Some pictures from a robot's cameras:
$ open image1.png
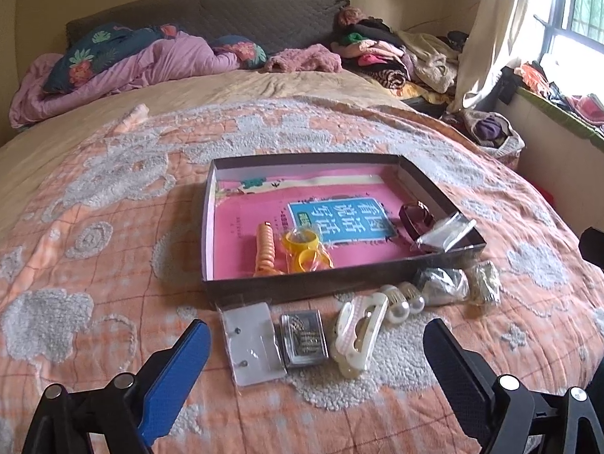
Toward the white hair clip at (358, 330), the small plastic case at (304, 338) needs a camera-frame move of 1.7 inches to the right, 0.2 inches up and 0.3 inches forward.
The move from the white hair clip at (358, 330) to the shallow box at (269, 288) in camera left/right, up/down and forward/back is 2.9 inches to the left, 1.3 inches up and 0.5 inches forward.
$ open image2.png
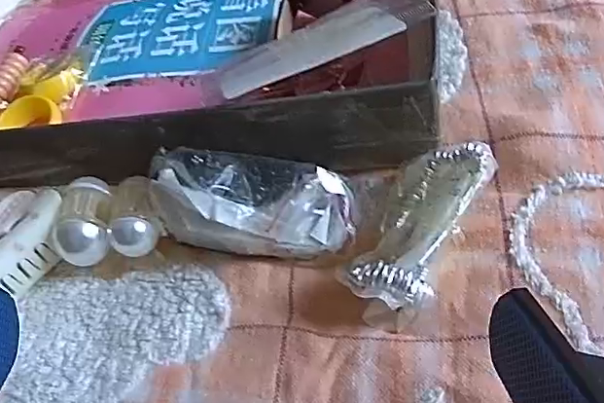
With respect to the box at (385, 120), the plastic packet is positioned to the left in the frame.
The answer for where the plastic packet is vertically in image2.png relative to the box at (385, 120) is down.
